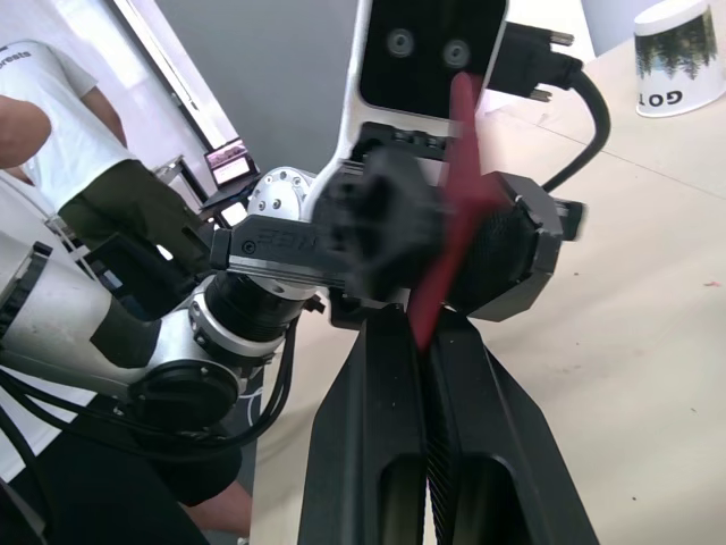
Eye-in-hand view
**Camera-to-spot at 455,359 range?**
0.070 m.

**Quick one: depth of the spot at 648,160?**
0.399 m.

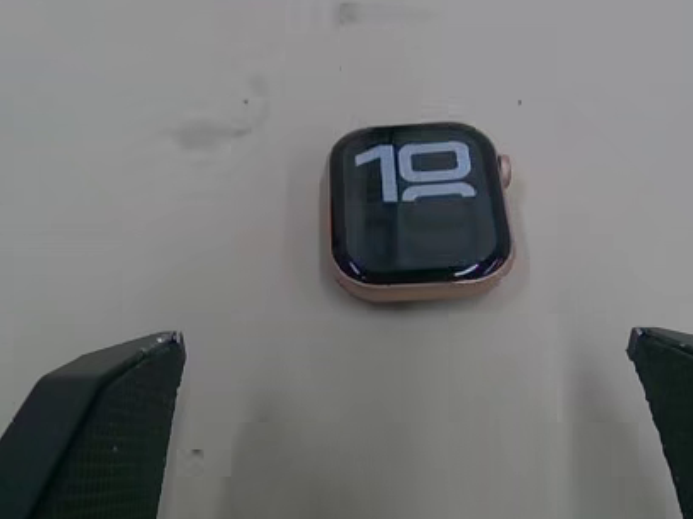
**Camera-to-spot at 267,216 range?**
0.141 m.

**Quick one: depth of the spot at 248,189?**
0.145 m.

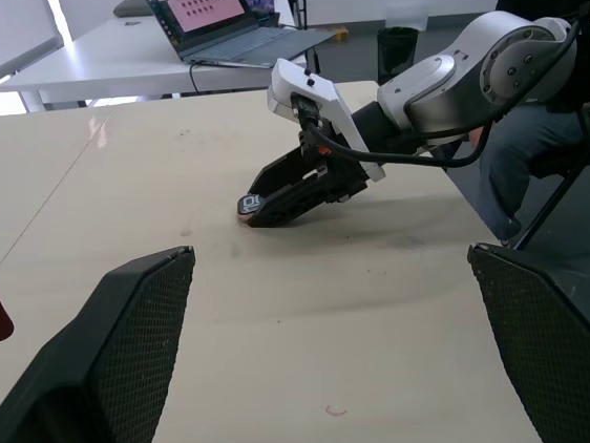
**Camera-to-spot at 283,336 range?**
0.256 m.

**Quick one: depth of the spot at 330,434?**
0.204 m.

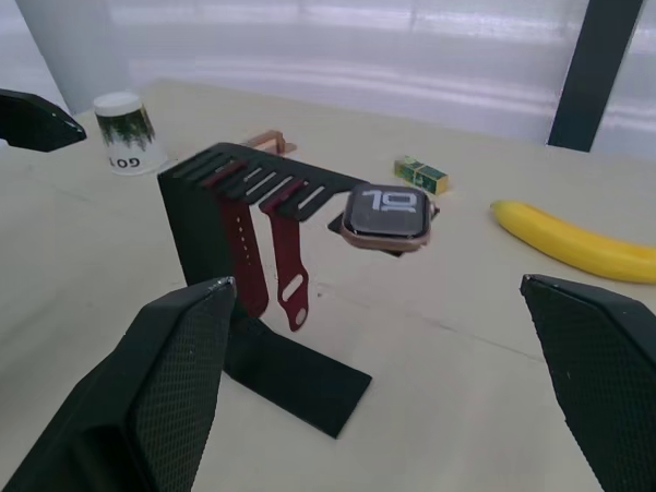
**Camera-to-spot at 496,75 range?**
0.733 m.

**Quick one: depth of the spot at 495,13?**
0.683 m.

